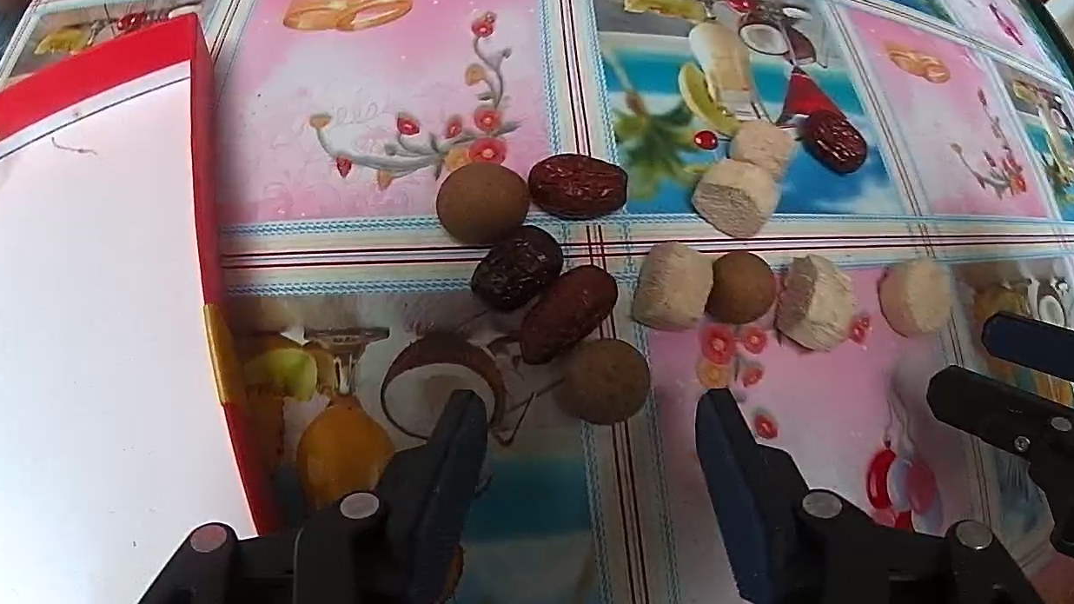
Question: Tell me if the round brown fruit seen at (483, 201) would slide into a 4 cm opening without touching the sides.
Answer: Yep.

Question: Where along the depth axis is the round brown fruit seen at (483, 201), counting from the camera in cm? Digits only.
Answer: 14.4

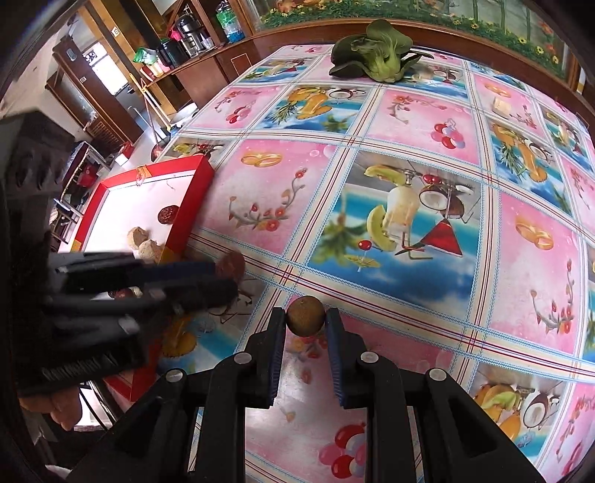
Question: Where along the depth axis is the round brown fruit seen at (306, 311), counting from the camera in cm? Digits only.
Answer: 11.5

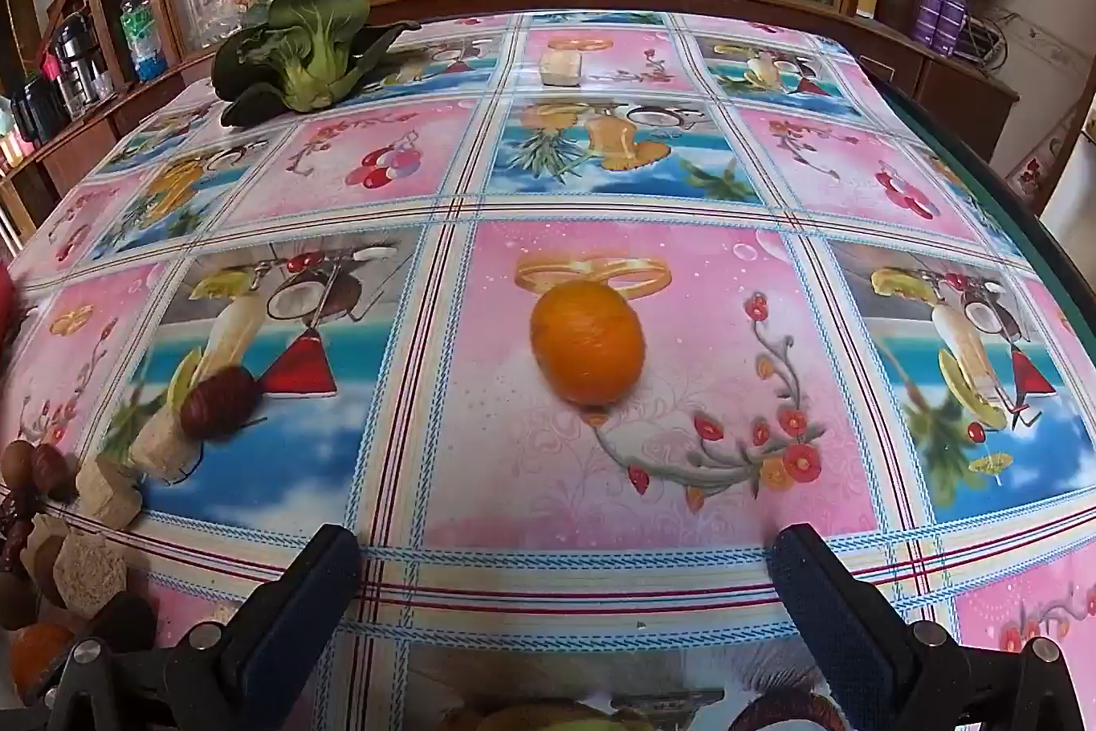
Question: Where along the depth axis is the orange seen at (588, 337), counting from the camera in cm? Digits only.
Answer: 12.1

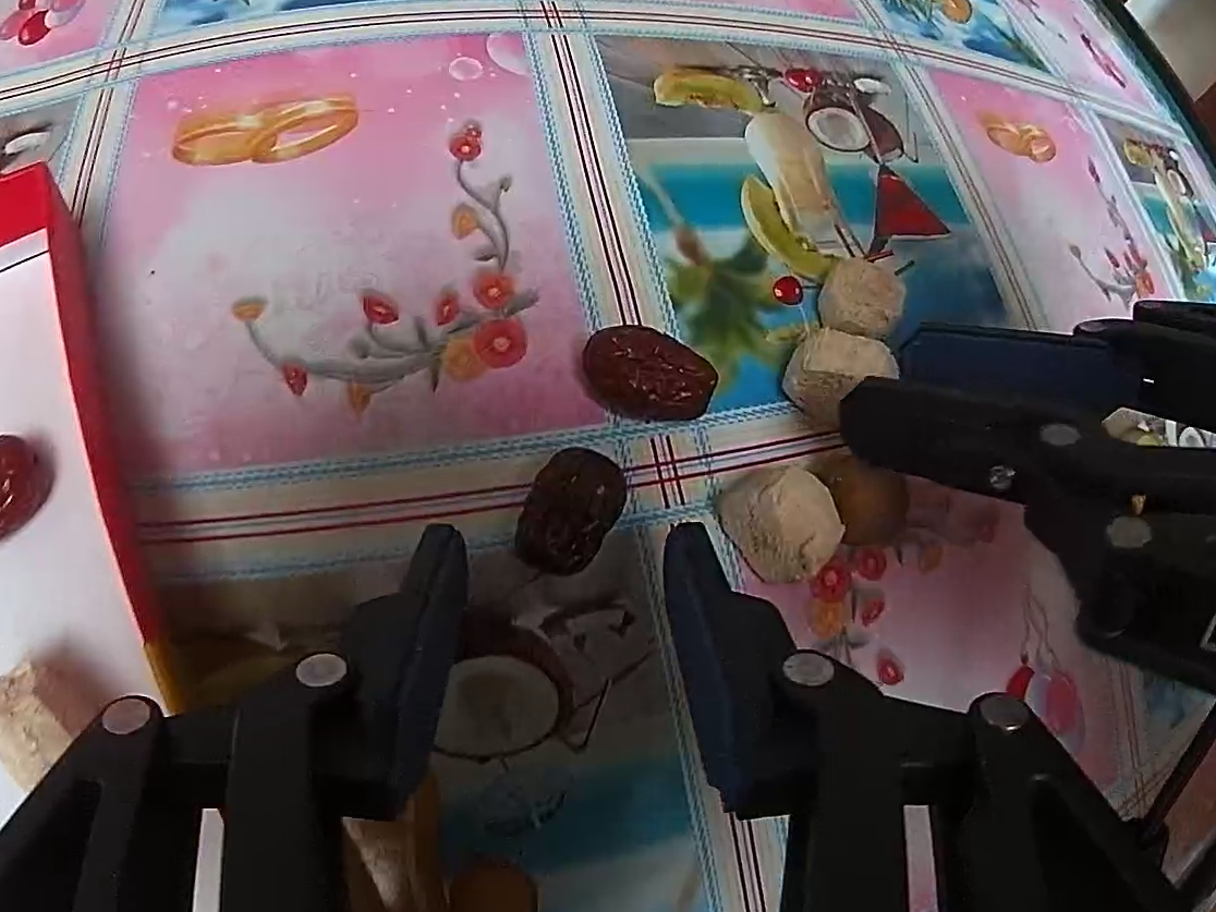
Question: Where along the depth axis is the dark wrinkled dried date seen at (641, 374), counting from the camera in cm? Digits only.
Answer: 14.0

